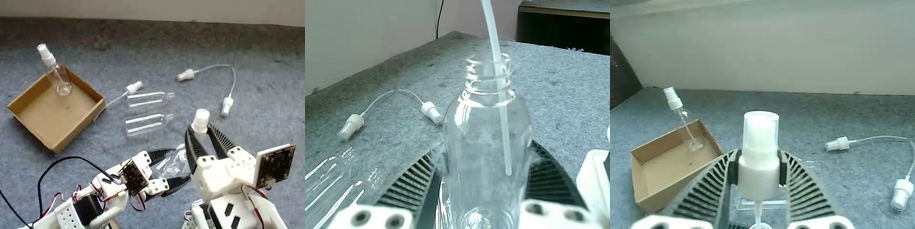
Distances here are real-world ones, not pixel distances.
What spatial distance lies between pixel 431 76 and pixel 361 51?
180 mm

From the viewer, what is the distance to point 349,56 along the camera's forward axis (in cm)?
48.6

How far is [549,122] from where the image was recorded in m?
0.325

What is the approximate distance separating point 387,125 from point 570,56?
0.449 meters

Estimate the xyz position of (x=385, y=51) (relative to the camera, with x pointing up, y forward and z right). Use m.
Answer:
(0.160, 0.558, -0.184)

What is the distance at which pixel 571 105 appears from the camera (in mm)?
357

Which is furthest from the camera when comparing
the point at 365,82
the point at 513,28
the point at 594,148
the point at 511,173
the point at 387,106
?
the point at 513,28

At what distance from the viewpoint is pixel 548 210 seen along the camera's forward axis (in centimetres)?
7.5

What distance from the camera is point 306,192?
250 mm

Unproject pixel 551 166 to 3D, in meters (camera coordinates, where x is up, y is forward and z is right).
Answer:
(-0.024, 0.101, 0.044)

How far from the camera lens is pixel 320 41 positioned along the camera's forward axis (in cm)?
42.8

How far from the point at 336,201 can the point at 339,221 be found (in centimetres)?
19.9

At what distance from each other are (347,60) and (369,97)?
0.441 ft

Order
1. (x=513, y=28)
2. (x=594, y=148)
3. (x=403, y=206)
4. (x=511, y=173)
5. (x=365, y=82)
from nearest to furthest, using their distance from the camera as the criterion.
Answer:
1. (x=403, y=206)
2. (x=511, y=173)
3. (x=594, y=148)
4. (x=365, y=82)
5. (x=513, y=28)

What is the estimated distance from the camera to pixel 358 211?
0.078 metres

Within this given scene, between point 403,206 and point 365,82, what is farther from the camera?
point 365,82

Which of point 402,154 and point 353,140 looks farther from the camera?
point 353,140

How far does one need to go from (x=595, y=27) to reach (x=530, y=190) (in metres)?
1.332

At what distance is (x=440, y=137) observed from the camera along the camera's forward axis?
0.312 m

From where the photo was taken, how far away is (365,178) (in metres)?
0.261

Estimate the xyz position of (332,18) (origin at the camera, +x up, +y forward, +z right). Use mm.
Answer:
(192, 433, -250)

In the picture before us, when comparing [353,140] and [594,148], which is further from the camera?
[353,140]

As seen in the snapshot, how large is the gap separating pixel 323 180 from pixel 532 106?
12.58 inches
